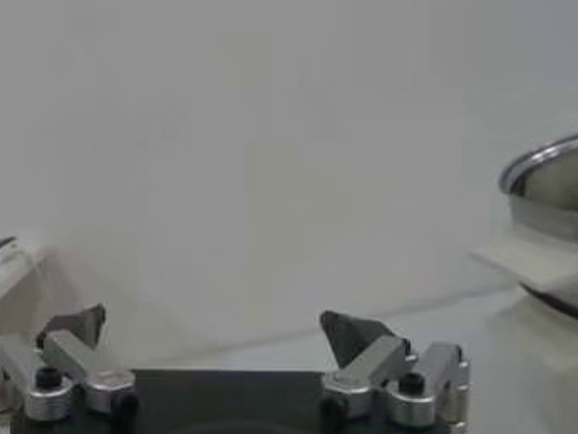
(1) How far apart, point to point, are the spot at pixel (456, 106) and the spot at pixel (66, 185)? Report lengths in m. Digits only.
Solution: 0.506
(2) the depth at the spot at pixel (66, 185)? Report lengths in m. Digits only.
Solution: 0.702
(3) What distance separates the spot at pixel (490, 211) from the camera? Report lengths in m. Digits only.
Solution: 0.735
